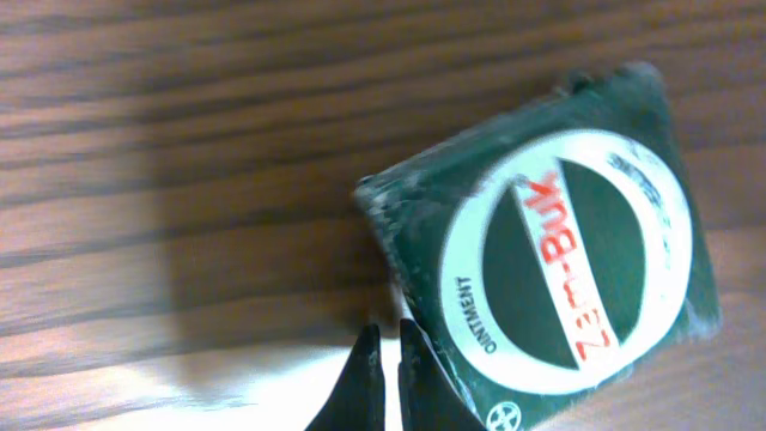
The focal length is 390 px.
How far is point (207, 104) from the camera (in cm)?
8.4
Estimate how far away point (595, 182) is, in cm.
8.0
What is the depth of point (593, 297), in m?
0.082
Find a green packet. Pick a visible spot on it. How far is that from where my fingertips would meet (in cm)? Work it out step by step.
Where the fingertips would meet: at (378, 356), depth ≈ 9.5 cm
Green packet: at (535, 219), depth ≈ 7.9 cm
Forward = object depth - fingertip depth = 7.9 - 9.5 = -1.6 cm
Right of the fingertips ≈ 3.2 cm
Down from the fingertips ≈ -3.4 cm
Distance = √(forward² + right² + down²) = √((-1.6)² + 3.2² + (-3.4)²) = 4.9 cm
